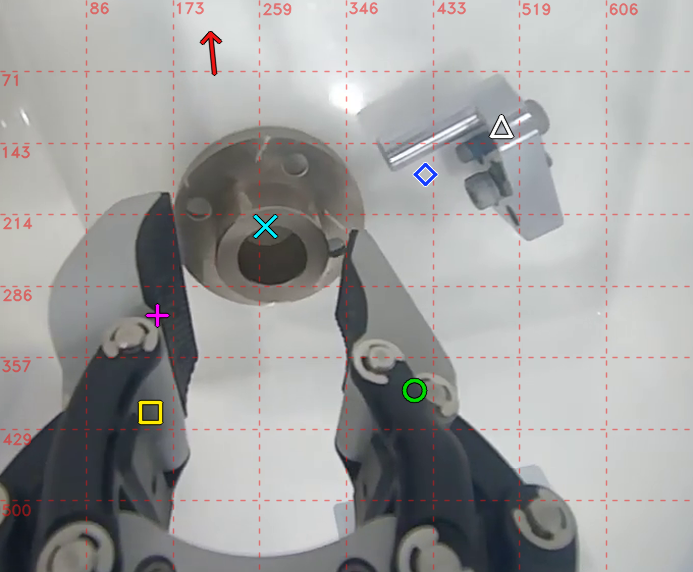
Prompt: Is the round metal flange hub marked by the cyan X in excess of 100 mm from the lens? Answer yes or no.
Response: Yes

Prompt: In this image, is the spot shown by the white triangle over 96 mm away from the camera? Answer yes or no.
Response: Yes

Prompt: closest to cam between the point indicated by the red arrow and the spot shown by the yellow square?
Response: The spot shown by the yellow square

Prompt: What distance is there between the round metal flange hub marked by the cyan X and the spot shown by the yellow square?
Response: 62 mm

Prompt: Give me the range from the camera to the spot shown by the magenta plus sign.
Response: 99 mm

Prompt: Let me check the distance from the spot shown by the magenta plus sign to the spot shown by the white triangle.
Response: 93 mm

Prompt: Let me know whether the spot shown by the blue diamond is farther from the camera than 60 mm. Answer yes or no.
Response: Yes

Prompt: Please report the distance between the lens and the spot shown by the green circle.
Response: 91 mm

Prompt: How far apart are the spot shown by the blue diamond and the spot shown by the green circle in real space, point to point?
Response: 80 mm

